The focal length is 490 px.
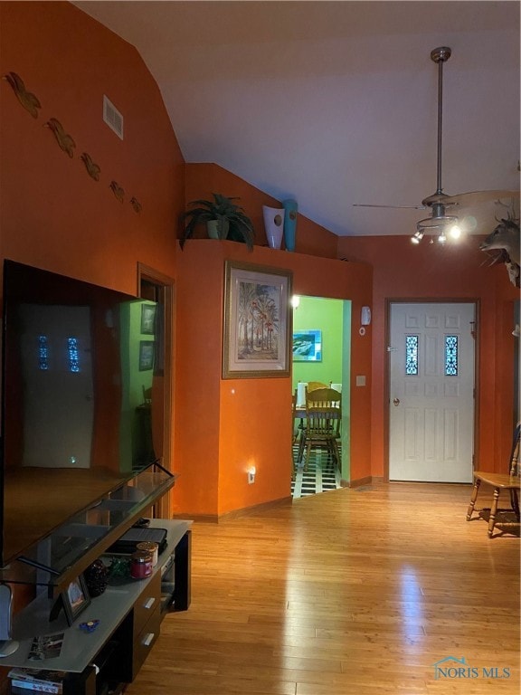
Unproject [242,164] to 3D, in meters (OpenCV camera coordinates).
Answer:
(-0.15, -1.58, 4.23)

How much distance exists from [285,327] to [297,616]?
242 cm

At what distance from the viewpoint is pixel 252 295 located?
13.7ft

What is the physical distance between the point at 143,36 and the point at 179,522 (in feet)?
9.31

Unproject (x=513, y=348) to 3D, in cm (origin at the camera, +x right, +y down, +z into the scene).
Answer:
(261, 1, 505)

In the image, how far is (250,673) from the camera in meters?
2.20

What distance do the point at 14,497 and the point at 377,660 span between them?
6.04ft

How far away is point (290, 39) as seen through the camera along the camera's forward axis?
284cm

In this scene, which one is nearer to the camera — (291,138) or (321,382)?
(291,138)

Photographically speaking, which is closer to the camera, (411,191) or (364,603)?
(364,603)

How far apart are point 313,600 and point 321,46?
3.29m

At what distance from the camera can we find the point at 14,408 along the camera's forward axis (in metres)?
1.48

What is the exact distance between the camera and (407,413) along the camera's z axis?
17.5 feet

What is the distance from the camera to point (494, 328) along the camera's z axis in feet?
17.1

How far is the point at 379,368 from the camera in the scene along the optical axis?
17.5ft

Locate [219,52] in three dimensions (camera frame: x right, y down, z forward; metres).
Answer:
(-0.26, -1.84, 3.07)

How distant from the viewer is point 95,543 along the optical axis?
71.9 inches

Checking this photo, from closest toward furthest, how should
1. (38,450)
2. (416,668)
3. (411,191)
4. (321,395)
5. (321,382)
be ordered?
(38,450) < (416,668) < (411,191) < (321,395) < (321,382)

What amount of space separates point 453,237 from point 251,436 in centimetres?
225

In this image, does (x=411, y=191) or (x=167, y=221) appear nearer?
(x=167, y=221)

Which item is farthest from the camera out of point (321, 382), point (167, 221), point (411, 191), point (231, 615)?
point (321, 382)

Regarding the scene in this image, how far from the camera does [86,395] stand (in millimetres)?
1922

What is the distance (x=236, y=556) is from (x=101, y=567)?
1502 millimetres
